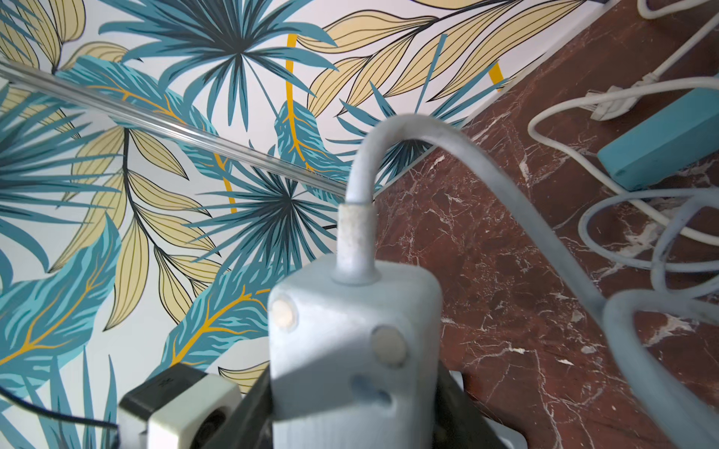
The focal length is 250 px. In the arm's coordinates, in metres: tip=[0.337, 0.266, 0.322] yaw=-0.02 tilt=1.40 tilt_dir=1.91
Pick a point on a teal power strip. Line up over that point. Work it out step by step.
Teal power strip: pixel (648, 164)
Spot straight below the gripper: (702, 416)
Gap right in the picture ≈ 0.088 m (measured in the arm's xy plane; from this camera angle, the point appears left of the landing spot)
Gap up in the picture ≈ 0.174 m
Picture right, in the arm's axes = (cos(yaw), sin(yaw)) = (cos(-0.02), sin(-0.02)) = (1.000, -0.020)
Picture up, in the arm's axes = (-sin(yaw), cos(yaw)) = (0.020, 1.000)
Move = gap right * picture right + gap up * picture up = 0.088 * (1.000, -0.020) + 0.174 * (0.020, 1.000) = (0.091, 0.172) m
Goal = tip + move = (0.337, 0.266) + (0.091, 0.172) = (0.428, 0.438) m
Distance to move = sqrt(0.091^2 + 0.172^2) = 0.195 m
Lined up to begin with (within 0.02 m)? 0.195 >= 0.02, so no
